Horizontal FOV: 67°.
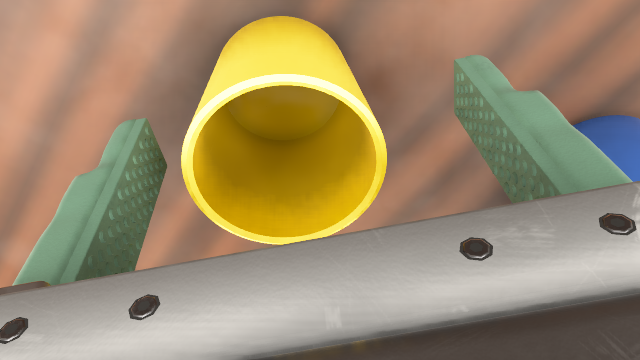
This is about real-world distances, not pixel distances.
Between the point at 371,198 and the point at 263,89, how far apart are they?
0.064 m

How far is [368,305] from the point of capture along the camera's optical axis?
66 mm

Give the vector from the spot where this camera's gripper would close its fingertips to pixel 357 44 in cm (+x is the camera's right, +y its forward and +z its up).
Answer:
(1.9, 2.0, 2.9)

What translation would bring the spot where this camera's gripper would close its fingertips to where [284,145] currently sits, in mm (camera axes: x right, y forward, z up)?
(-9, 28, -8)

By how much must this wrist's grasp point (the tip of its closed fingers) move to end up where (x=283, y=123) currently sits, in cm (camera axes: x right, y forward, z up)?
(-0.9, 2.7, 0.0)

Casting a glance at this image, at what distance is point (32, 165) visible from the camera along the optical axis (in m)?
0.201

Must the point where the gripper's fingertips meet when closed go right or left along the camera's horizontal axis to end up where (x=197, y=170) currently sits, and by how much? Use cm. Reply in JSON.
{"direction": "left", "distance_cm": 3.0}

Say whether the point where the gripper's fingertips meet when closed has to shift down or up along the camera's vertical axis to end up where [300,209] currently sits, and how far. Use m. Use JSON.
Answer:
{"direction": "down", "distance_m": 0.032}

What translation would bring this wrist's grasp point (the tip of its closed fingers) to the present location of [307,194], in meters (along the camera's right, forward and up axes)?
(0.001, 0.005, -0.027)

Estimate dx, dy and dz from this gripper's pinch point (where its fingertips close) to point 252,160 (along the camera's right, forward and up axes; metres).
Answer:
(-0.019, 0.015, -0.015)

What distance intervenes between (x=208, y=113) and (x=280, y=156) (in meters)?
0.063

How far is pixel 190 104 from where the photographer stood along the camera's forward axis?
0.191m

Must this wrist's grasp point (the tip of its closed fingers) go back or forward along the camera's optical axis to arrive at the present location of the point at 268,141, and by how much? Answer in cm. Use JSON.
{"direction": "forward", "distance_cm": 2.9}

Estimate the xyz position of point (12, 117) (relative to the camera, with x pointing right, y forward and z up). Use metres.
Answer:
(-0.120, 0.188, 0.024)

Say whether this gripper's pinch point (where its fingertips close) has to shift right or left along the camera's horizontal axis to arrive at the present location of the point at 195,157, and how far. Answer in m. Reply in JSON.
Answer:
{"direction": "left", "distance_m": 0.030}

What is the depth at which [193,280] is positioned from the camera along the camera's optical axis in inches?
2.99

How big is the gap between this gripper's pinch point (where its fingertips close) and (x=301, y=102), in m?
0.023

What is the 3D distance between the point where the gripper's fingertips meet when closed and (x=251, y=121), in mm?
33

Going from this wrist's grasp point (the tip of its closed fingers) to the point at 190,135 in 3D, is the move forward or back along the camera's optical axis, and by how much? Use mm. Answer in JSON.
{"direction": "back", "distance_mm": 34}

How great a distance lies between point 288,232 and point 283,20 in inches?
2.86
